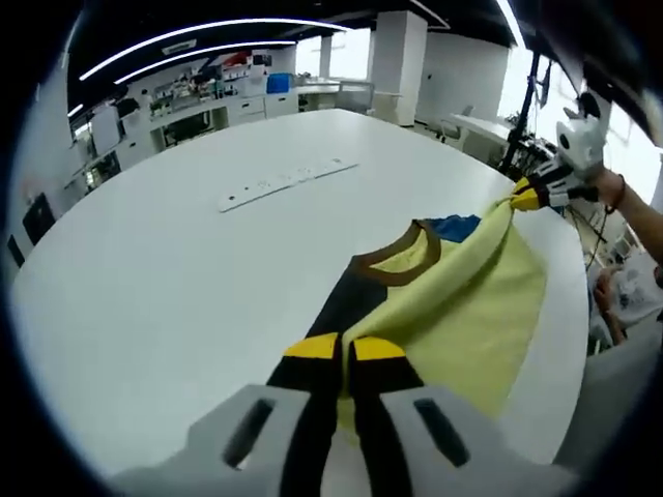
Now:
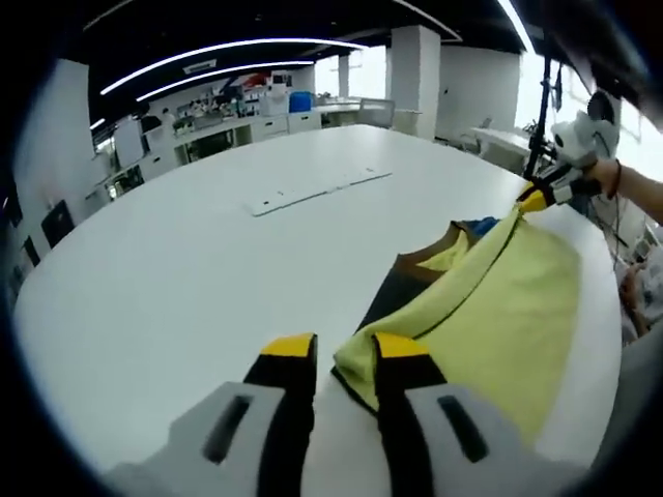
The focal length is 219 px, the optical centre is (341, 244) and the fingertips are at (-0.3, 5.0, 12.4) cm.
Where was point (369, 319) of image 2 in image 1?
[323, 321]
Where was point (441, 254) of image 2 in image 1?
[399, 254]
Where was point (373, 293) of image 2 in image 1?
[327, 294]
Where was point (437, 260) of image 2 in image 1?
[394, 261]
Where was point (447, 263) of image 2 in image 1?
[403, 264]
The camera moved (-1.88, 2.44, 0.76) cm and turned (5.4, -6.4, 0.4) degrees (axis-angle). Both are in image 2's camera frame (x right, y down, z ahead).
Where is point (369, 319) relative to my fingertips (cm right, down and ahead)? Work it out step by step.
Same point in image 1: (323, 321)
Lens distortion: small
Corrected for the turn = (323, 321) rotated by (-5.4, 6.4, -0.4) degrees = (348, 345)
Parallax in y = 345 - 319 = 26 px
Pixels from centre = 345 - 244 = 101 px
Depth = (focal length * move down - pixels from centre * move ahead) / parallax = (219 * 2.44 - 101 * 0.76) / 26 = (534.36 - 76.76) / 26 = 457.6 / 26 = 17.6 cm
Right of the camera ~ 2.4 cm
Down from the camera ~ 6.3 cm
From the fingertips = (right, down, depth) - fingertips = (2.4, 6.3, 17.6) - (-0.3, 5.0, 12.4) = (2.7, 1.3, 5.2) cm
Would the fingertips close on that exact spot? no
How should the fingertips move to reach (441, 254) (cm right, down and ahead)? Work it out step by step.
Same point in image 1: (399, 254)
Lens distortion: small
Corrected for the turn = (399, 254) rotated by (-5.4, 6.4, -0.4) degrees = (427, 275)
Parallax in y = 275 - 254 = 21 px
Pixels from centre = 275 - 244 = 31 px
Depth = (focal length * move down - pixels from centre * move ahead) / parallax = (219 * 2.44 - 31 * 0.76) / 21 = (534.36 - 23.56) / 21 = 510.8 / 21 = 24.3 cm
Right of the camera ~ 12.0 cm
Down from the camera ~ 1.2 cm
From the fingertips = (right, down, depth) - fingertips = (12.0, 1.2, 24.3) - (-0.3, 5.0, 12.4) = (12.3, -3.8, 11.9) cm
Would the fingertips close on that exact spot? no
